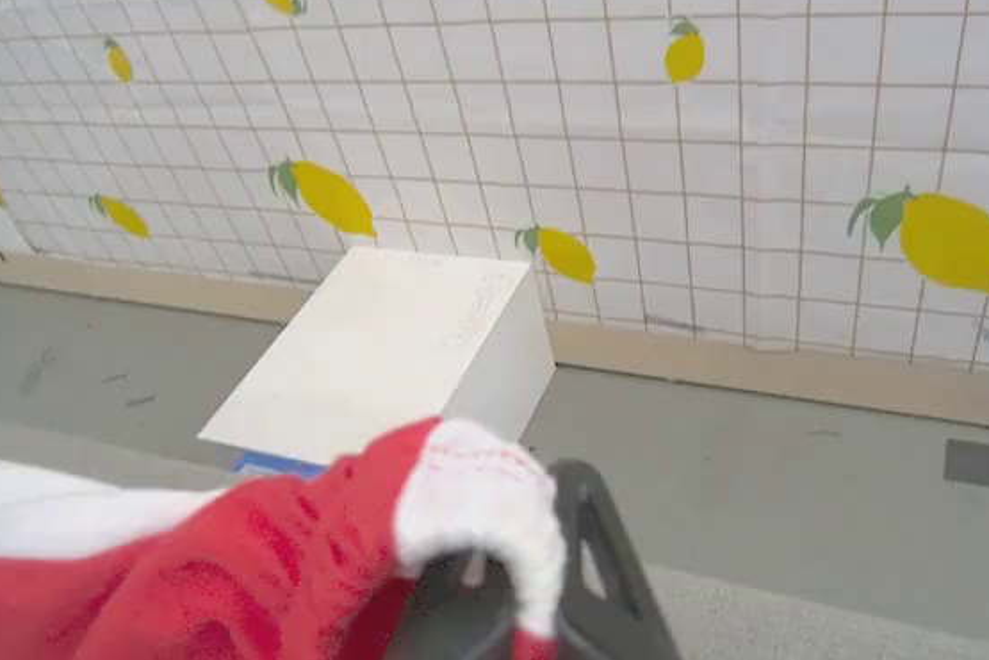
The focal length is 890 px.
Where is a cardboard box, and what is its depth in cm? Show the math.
Location: (408, 343)
Opposite edges: (251, 369), (546, 326)
Span in pixels = sqrt((546 - 251)^2 + (369 - 326)^2) = 298 px
Actual span: about 29.6 cm
Depth = focal length * actual span / span in pixels = 890 * 29.6 / 298 = 88.4 cm
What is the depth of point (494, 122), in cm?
77.9
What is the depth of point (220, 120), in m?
0.912
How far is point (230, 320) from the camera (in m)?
1.174
